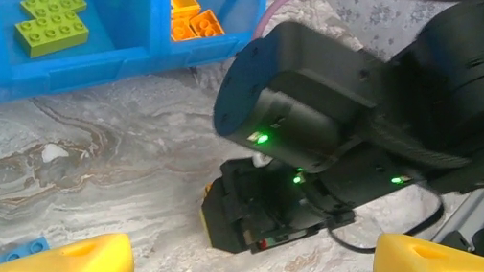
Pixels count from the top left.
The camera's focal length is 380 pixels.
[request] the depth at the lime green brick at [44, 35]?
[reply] 14.9 in or so.
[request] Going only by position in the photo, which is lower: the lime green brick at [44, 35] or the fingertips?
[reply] In the photo, the fingertips appear lower than the lime green brick at [44, 35].
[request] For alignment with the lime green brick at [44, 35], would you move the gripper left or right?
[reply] Going by the photo, left.
